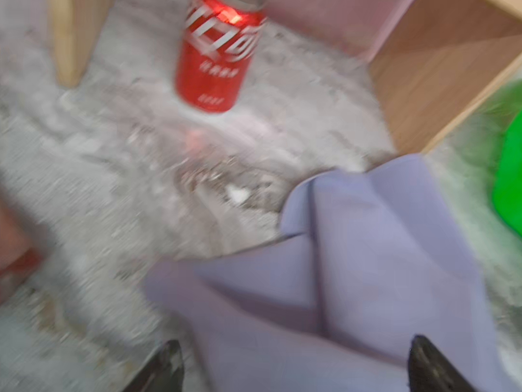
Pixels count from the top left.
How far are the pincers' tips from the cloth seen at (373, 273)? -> ~7.7 inches
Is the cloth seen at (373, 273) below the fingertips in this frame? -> no
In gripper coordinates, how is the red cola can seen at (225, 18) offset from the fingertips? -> 2.2 inches to the left; 2.8 inches up; 8.6 inches forward
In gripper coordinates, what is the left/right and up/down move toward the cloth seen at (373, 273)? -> 2.5 inches to the right; 4.4 inches down
